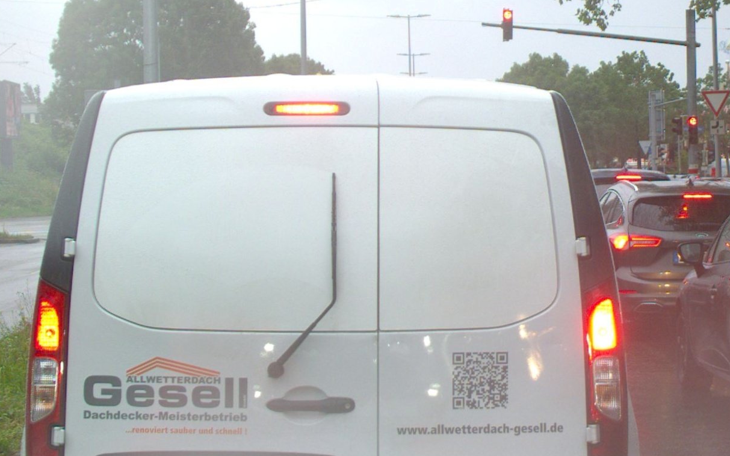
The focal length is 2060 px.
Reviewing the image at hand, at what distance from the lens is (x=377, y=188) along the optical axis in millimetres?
5503

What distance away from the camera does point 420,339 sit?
5.48 metres

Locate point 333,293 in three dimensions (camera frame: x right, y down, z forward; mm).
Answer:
(-85, 173, 5497)

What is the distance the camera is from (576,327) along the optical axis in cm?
550

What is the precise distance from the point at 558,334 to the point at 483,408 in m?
0.28

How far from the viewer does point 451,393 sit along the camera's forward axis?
551cm

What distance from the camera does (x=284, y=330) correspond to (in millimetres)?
5516

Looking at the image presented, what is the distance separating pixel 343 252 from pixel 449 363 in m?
0.41

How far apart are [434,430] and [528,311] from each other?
1.31 feet

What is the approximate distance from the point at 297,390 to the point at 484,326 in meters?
0.53

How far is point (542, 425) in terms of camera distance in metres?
5.50

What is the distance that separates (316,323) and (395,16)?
0.84 meters

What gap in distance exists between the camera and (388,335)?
216 inches

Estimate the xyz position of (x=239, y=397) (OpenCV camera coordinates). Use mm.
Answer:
(-335, 449, 5508)

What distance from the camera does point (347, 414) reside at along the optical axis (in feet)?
18.0

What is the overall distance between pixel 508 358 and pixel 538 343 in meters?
0.09

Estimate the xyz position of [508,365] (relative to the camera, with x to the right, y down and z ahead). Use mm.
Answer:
(384, 366, 5504)

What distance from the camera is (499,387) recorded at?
548 cm
